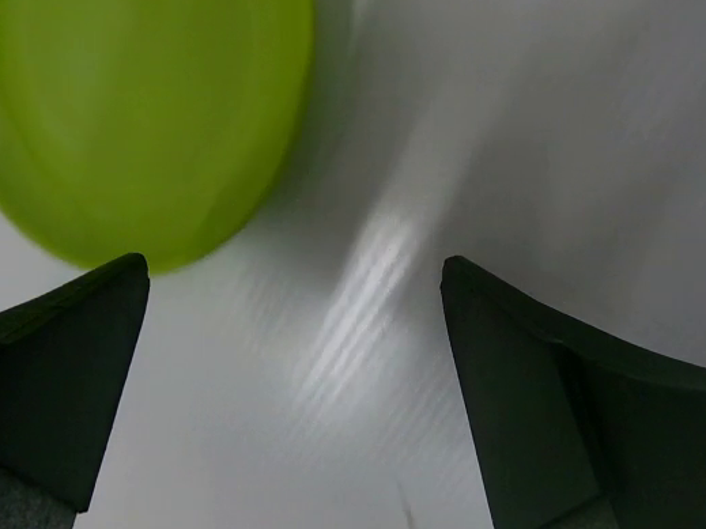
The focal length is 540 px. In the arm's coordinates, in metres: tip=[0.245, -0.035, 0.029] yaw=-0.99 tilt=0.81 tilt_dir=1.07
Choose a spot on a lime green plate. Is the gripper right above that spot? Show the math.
Lime green plate: at (127, 55)
Spot straight below the gripper: (323, 253)
Error right in the image ≈ -0.071 m
Error up in the image ≈ 0.062 m
Image right, in the arm's axes = (cos(yaw), sin(yaw)) = (cos(-0.99), sin(-0.99)) = (0.549, -0.836)
Image up, in the arm's axes = (-sin(yaw), cos(yaw)) = (0.836, 0.549)
Move = error right * image right + error up * image up = -0.071 * (0.549, -0.836) + 0.062 * (0.836, 0.549) = (0.013, 0.093) m
Target = tip + move = (0.245, -0.035) + (0.013, 0.093) = (0.258, 0.058) m
Length of the move = sqrt(0.013^2 + 0.093^2) = 0.094 m
Lined up (within 0.02 m)? 0.094 >= 0.02, so no
